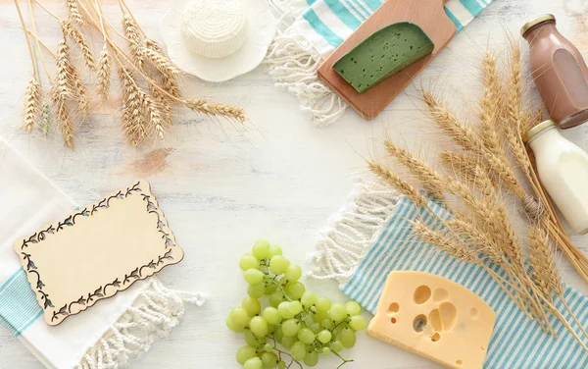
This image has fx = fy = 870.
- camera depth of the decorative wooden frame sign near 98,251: 0.96 m
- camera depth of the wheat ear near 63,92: 0.96 m
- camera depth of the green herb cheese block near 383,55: 0.99 m
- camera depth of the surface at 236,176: 1.00 m
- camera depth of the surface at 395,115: 1.01 m
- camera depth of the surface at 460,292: 0.96 m
